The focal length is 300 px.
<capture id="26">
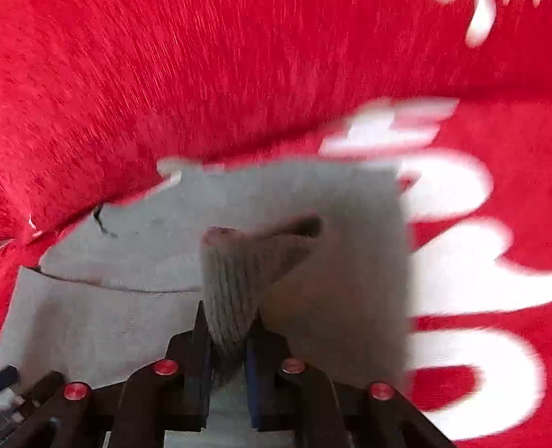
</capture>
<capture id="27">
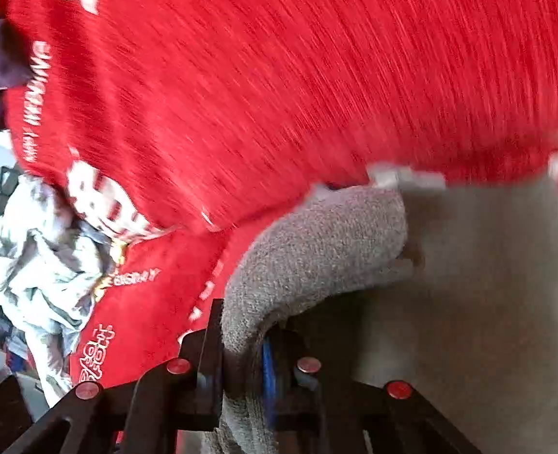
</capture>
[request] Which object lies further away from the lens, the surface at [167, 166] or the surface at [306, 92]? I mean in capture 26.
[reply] The surface at [167, 166].
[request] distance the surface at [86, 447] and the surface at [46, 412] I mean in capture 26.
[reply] About 15 millimeters.
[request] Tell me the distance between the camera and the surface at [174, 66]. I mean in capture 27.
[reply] About 214 millimeters.
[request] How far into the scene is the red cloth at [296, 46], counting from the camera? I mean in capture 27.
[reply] About 158 millimeters.
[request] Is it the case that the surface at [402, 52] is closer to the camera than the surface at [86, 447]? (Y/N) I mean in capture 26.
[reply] N.
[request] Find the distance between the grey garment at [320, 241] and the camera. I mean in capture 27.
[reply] About 86 millimeters.
